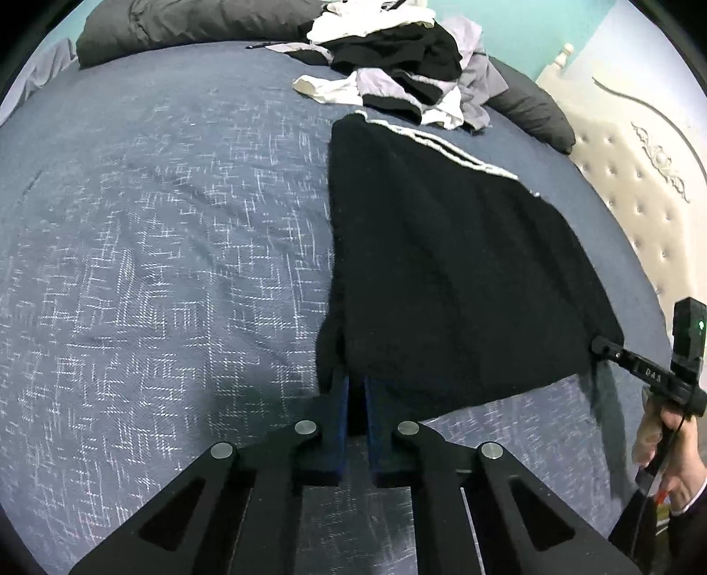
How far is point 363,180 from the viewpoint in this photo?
0.184 meters

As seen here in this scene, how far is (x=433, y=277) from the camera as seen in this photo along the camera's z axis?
0.546ft

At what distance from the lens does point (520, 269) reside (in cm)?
22.5

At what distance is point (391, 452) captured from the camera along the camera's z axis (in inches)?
2.67

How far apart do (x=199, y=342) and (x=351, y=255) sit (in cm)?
9.8

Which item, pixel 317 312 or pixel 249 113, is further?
pixel 249 113

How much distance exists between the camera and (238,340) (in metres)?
0.131

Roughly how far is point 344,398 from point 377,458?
3.0 centimetres

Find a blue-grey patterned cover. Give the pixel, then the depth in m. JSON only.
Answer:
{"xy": [176, 265], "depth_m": 0.132}

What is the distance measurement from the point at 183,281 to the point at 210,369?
0.053 m

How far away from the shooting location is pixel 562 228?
0.320 metres

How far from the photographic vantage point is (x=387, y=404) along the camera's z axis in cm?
9.0

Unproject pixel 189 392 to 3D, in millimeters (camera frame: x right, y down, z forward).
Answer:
(-81, 46, 110)

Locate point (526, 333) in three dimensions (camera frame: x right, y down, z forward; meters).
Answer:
(0.140, 0.027, 0.187)

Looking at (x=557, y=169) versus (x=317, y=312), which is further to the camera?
(x=557, y=169)

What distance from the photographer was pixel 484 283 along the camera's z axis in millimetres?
188

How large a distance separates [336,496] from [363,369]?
0.072 metres

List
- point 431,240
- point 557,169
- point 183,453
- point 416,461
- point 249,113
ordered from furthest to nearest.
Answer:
point 557,169, point 249,113, point 431,240, point 183,453, point 416,461

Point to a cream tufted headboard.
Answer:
(636, 185)
